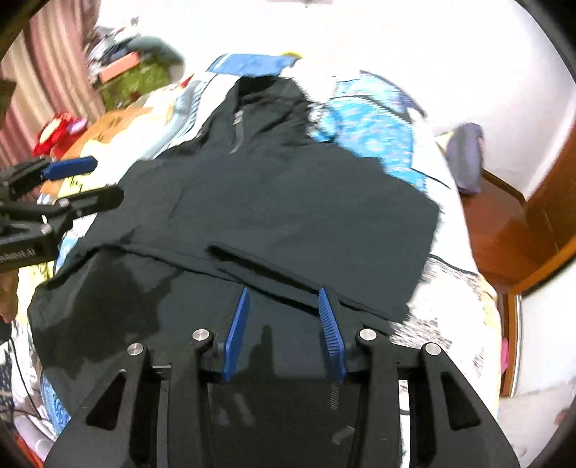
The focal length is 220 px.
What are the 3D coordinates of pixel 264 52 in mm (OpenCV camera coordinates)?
(-104, -1193, 1050)

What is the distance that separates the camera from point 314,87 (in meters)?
0.508

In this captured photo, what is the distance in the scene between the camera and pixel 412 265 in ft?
0.642

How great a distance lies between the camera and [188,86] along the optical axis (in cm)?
48.0

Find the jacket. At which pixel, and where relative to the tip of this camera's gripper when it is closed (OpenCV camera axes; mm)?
[288, 201], offset (7, -79, 124)

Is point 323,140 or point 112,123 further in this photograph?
point 112,123

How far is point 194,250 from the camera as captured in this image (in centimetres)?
22.2

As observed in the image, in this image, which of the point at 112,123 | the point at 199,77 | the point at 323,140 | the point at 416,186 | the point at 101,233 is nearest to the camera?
the point at 101,233

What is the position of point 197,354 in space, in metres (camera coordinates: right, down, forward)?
(-0.029, 0.040, 0.065)

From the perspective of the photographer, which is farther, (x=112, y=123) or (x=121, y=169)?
(x=112, y=123)

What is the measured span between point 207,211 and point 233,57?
0.595 meters

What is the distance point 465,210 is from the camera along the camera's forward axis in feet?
3.190

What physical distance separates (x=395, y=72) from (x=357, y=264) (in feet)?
4.488

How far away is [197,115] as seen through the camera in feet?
1.647

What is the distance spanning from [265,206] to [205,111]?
0.423 metres

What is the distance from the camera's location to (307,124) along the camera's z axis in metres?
0.337

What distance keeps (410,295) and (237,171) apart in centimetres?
26.5

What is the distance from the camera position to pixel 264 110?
352mm
